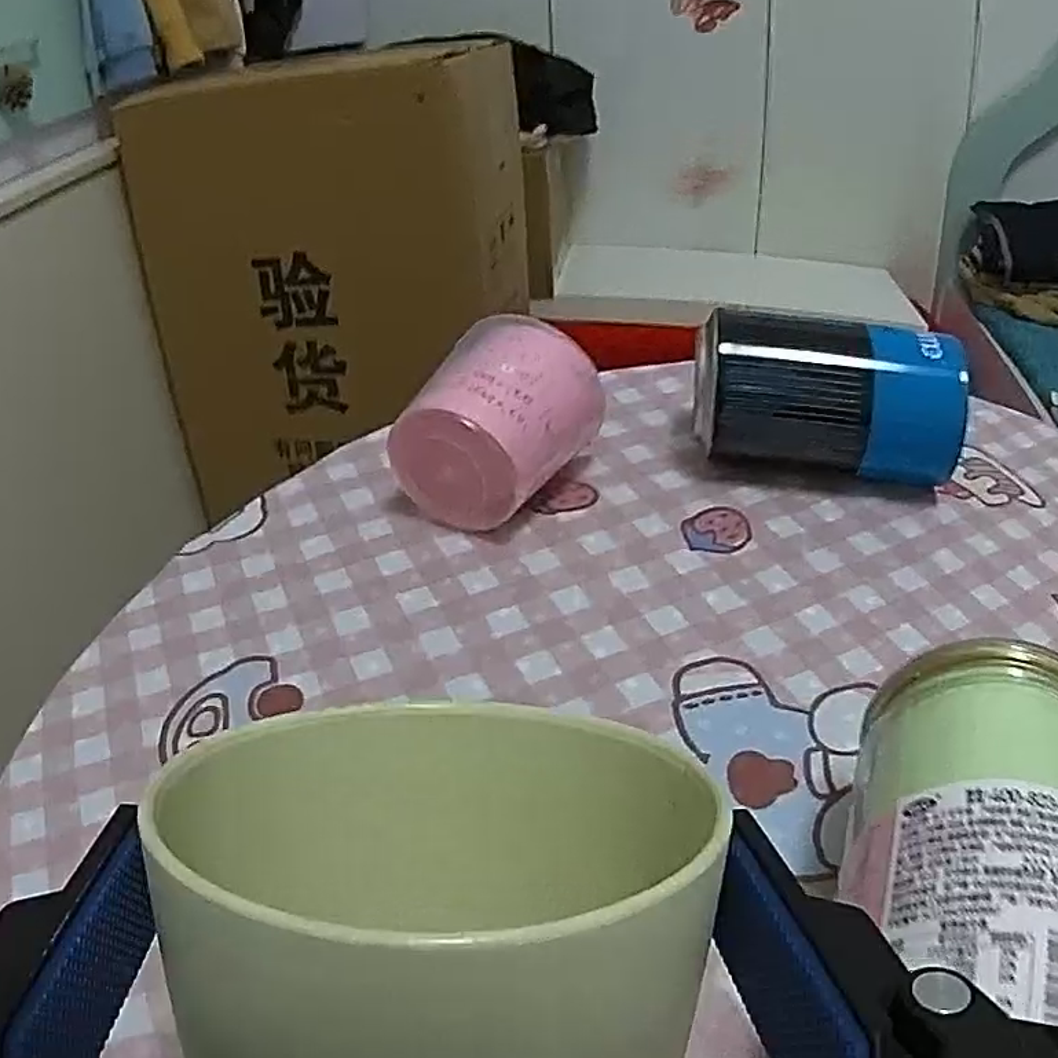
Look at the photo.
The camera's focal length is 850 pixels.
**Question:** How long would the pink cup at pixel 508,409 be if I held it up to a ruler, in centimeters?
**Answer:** Probably 9.0 cm.

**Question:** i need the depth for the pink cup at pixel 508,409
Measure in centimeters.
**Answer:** The depth is 30.2 cm.

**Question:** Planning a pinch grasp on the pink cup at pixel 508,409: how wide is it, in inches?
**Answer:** Roughly 2.3 in.

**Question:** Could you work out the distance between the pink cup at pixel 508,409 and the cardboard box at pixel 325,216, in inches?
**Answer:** approx 28.9 in

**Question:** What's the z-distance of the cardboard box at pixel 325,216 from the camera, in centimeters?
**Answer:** Roughly 91.5 cm.

